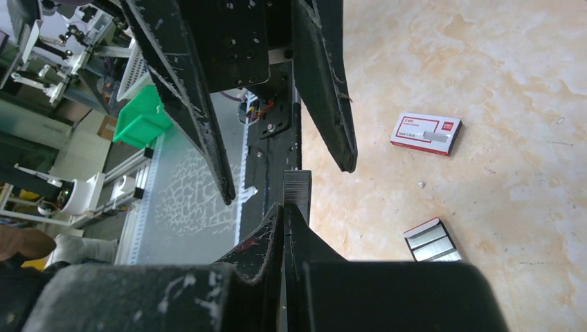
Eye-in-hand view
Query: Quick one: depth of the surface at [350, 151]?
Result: It's roughly 11.7 cm from the lens.
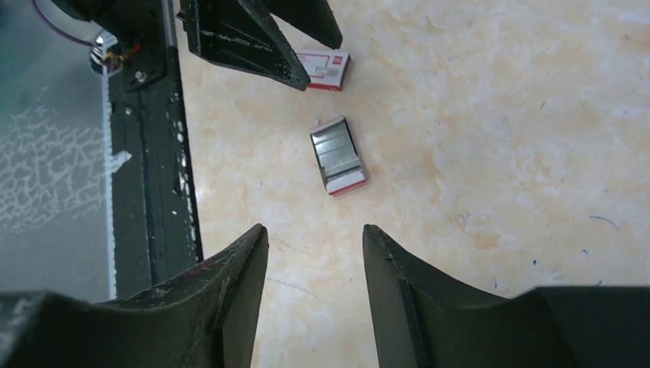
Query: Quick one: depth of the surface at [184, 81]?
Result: It's roughly 43.6 cm from the lens.
